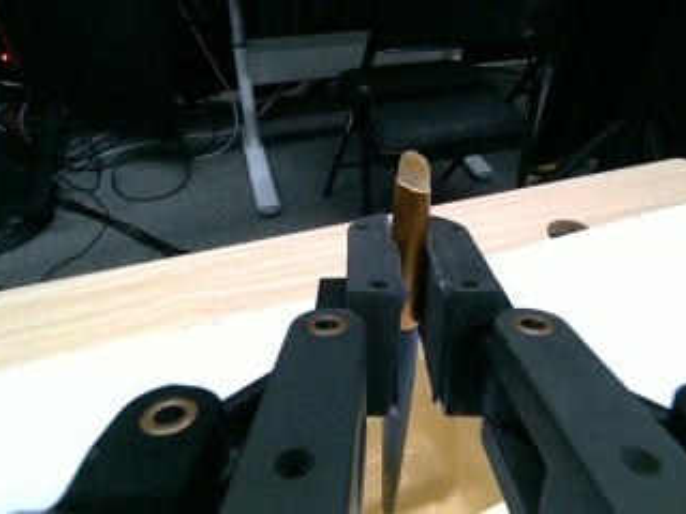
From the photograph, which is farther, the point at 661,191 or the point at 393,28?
the point at 393,28

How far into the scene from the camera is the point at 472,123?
1.042 metres

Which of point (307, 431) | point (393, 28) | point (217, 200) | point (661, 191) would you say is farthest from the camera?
point (217, 200)

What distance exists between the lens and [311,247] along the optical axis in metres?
0.440

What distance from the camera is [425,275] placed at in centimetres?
10.0

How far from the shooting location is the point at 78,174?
1629 mm

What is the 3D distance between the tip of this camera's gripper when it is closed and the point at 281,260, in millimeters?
327

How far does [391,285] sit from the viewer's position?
82 mm

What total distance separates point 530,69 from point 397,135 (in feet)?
1.356

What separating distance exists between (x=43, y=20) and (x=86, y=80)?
19.5cm

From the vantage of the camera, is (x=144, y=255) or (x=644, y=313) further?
(x=144, y=255)

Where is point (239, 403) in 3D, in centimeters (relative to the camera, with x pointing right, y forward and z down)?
(-1.5, 7.0, 2.2)

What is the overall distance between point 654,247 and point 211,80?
1727mm

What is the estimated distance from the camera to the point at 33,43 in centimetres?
154.0

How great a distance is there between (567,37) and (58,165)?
62.32 inches

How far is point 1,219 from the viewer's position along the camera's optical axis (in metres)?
1.357

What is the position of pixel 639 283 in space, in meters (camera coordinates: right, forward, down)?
(0.252, 0.377, 0.023)

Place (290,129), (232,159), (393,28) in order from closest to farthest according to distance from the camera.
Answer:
(393,28)
(232,159)
(290,129)

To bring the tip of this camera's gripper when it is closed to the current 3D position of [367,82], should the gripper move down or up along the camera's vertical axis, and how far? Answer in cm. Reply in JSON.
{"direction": "up", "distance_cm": 35.4}

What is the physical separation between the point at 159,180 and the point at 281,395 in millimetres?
1687

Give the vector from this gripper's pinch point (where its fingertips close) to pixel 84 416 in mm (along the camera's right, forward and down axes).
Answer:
(-172, 192, 104)

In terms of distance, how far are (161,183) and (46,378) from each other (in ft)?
4.525

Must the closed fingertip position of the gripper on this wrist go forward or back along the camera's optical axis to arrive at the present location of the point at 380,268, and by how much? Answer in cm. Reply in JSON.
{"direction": "back", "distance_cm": 1.8}

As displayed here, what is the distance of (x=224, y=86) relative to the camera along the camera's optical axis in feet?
6.041

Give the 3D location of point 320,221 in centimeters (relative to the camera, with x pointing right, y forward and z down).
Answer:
(-6.7, 145.0, -10.9)

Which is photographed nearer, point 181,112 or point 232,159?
point 232,159

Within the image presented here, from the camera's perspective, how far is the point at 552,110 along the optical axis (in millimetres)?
1297
